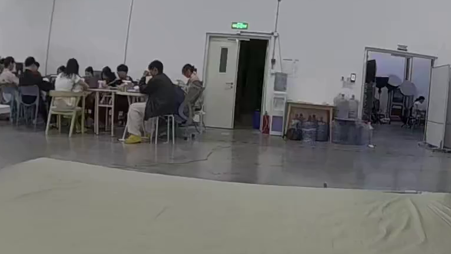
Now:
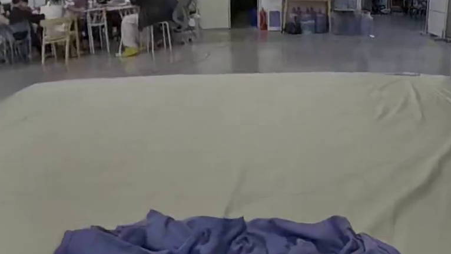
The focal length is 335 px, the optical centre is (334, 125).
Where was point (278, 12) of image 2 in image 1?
[280, 117]
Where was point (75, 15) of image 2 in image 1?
[84, 92]
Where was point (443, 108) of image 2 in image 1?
[445, 228]
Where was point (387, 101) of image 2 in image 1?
[390, 220]
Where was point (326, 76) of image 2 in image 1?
[331, 192]
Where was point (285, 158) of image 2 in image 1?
out of view
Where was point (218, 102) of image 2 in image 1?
[226, 212]
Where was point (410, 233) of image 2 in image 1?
out of view
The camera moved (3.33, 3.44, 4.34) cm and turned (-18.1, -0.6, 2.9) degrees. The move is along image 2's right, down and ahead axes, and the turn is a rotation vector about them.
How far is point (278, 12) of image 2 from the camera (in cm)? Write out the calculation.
Same point in image 1: (280, 117)
Lens distortion: too large to triangulate
Depth by eye ≈ 673.9 cm
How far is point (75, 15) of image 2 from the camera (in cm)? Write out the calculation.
Same point in image 1: (84, 92)
Lens distortion: too large to triangulate
Depth by eye ≈ 409.1 cm
